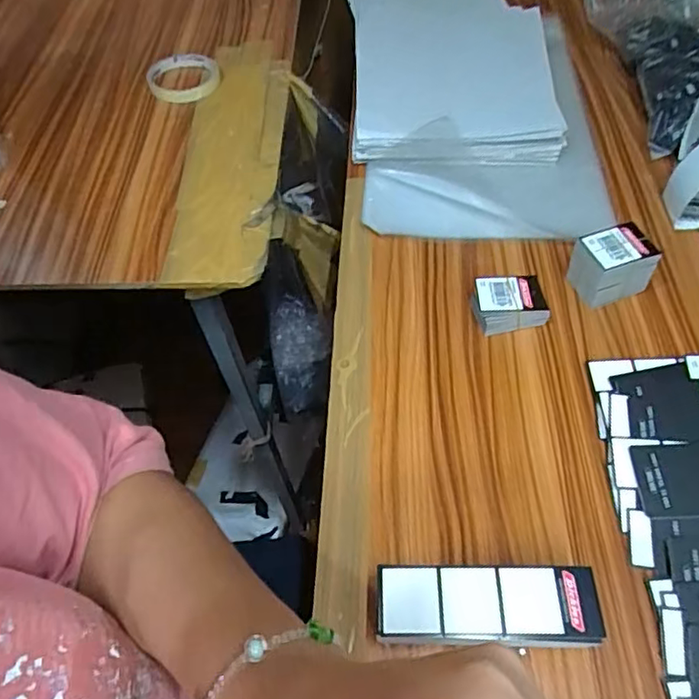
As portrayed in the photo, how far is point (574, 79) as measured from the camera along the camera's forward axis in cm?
64.8

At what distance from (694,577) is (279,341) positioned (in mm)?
486

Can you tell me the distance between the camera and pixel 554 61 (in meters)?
0.670

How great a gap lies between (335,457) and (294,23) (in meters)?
0.690

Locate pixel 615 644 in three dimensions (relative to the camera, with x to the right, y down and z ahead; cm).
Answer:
(15.4, 17.2, 32.6)

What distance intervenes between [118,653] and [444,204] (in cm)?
46.8

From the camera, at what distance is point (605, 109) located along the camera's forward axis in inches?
24.89

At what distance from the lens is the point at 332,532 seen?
1.230 ft

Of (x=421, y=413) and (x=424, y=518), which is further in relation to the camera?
(x=421, y=413)

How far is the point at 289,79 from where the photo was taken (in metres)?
0.699

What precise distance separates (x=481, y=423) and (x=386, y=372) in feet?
0.271

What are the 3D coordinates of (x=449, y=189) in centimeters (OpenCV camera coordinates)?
(9.8, -15.5, 56.1)

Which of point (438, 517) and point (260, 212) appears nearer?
point (438, 517)

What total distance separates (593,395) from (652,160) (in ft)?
0.986

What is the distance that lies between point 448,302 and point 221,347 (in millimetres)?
310

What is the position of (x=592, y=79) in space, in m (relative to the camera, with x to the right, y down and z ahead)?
(0.279, -0.309, 0.663)

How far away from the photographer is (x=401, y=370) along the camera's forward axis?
1.464ft

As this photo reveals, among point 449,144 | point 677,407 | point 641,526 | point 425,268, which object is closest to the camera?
point 641,526

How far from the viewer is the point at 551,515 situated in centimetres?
37.6

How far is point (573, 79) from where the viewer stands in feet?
2.123

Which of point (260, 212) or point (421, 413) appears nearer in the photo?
point (421, 413)

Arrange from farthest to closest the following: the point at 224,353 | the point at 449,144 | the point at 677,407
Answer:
1. the point at 224,353
2. the point at 449,144
3. the point at 677,407

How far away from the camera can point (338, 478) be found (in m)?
0.395
